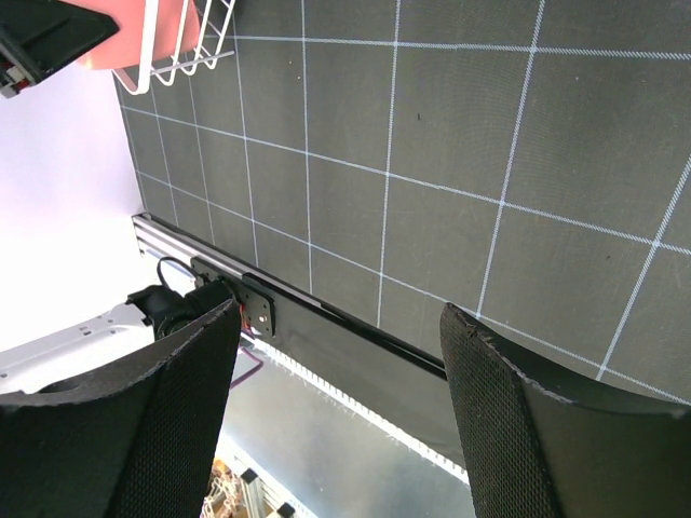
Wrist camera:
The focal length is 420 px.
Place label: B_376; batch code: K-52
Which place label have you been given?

B_376

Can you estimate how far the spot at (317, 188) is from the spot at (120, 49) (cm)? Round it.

~22 centimetres

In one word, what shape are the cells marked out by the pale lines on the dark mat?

Square

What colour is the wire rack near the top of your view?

White

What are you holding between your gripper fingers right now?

Nothing

